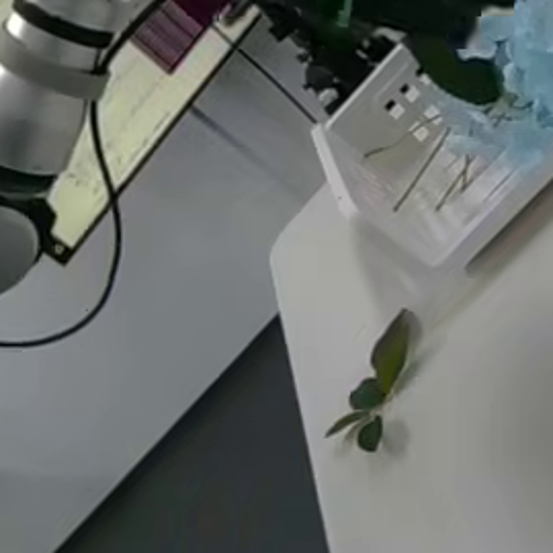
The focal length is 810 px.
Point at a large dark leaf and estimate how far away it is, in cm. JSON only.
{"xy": [480, 82], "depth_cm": 64.8}
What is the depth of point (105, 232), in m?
2.529
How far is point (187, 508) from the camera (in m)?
2.462
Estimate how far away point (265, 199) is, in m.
2.600
